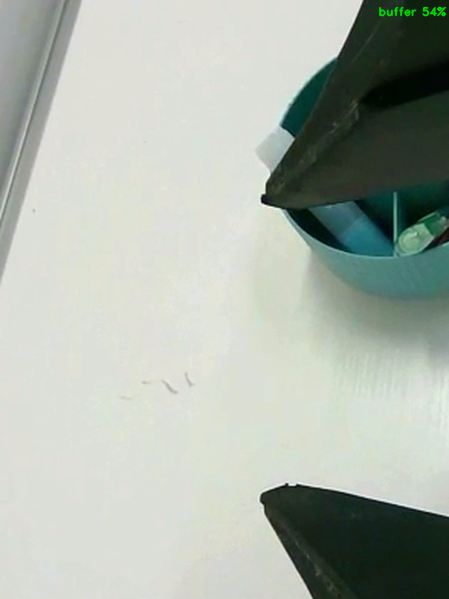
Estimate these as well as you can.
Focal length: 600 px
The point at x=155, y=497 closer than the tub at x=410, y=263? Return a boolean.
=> false
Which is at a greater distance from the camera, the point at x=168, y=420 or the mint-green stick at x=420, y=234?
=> the point at x=168, y=420
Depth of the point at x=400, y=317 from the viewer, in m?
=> approx. 0.400 m
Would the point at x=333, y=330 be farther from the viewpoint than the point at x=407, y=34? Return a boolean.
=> true
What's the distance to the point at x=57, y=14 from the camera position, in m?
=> approx. 0.711 m
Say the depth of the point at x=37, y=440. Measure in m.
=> approx. 0.496 m
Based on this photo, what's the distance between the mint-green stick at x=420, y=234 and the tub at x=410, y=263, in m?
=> approx. 0.028 m
